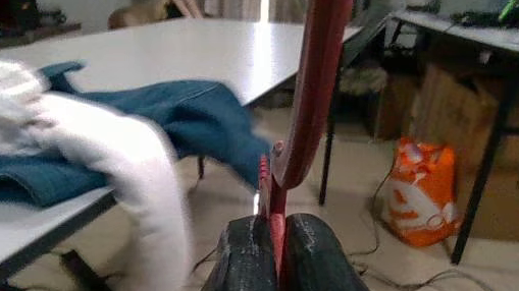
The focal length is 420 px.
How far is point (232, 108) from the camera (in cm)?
48.7
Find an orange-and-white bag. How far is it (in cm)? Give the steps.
Pixel: (419, 213)
Opposite edges: (416, 246), (431, 145)
Apparent span = sqrt((431 - 416)^2 + (246 - 145)^2) = 102 px
True span: about 33.8 cm
Depth = focal length * true span / apparent span = 420 * 33.8 / 102 = 139.2 cm
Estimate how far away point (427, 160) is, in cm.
129.4
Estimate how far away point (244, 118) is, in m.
0.487
